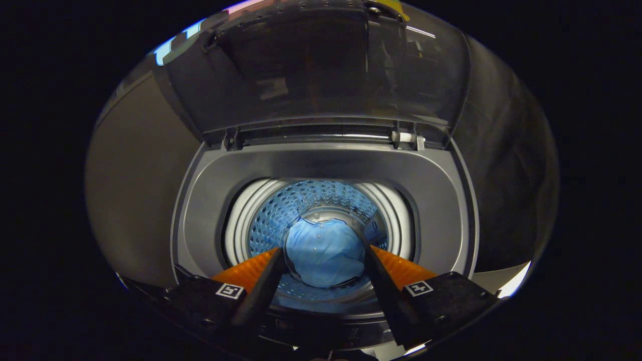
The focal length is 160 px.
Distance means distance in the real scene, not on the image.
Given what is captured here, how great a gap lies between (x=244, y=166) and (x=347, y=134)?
14.7cm

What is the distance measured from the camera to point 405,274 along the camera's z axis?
91mm

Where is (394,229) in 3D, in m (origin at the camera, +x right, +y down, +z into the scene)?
(0.092, 0.064, 0.196)

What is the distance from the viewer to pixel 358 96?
0.474ft

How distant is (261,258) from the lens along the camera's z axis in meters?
0.123

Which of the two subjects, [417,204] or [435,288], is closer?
[435,288]

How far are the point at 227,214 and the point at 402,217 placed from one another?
258 mm

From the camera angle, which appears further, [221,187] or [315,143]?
[221,187]

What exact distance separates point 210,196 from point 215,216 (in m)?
0.036

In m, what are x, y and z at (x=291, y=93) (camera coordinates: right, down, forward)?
(-0.036, -0.115, 0.146)

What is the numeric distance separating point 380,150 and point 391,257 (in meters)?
0.125

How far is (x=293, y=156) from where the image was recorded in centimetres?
19.0

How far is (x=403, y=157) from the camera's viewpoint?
16.9cm

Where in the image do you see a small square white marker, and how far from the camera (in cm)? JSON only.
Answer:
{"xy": [419, 288], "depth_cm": 6.3}

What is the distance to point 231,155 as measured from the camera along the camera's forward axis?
191 millimetres

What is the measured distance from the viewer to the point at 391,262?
11.2 centimetres

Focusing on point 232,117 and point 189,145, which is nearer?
point 232,117

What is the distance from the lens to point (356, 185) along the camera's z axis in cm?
22.0
